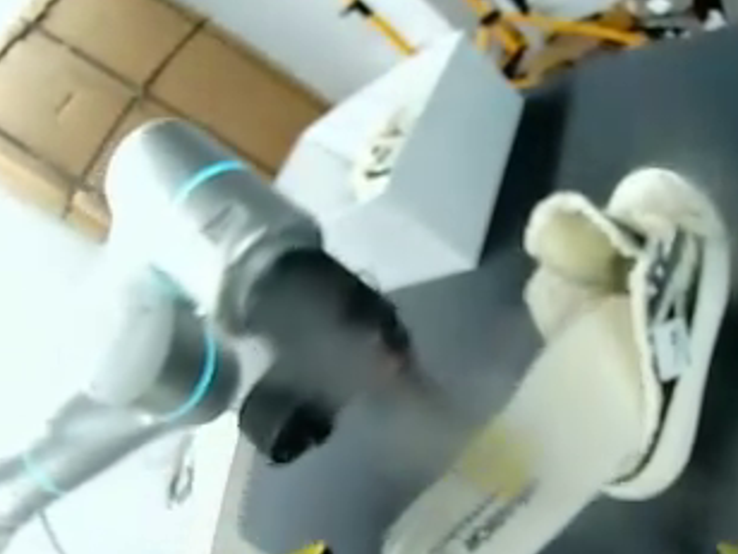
Operator: How far from the camera would you say the spot at 545,420 is?
Robot: 0.26 m.
Operator: Give the range difference of the spot at 554,39 relative to the spot at 305,70.
Robot: 0.32 m.
Operator: Distance between the spot at 439,15 and the spot at 358,65 please
Robot: 0.46 m.
Operator: I need the depth offset of the spot at 439,15 relative to the spot at 437,298, please.
Robot: 1.56 m.
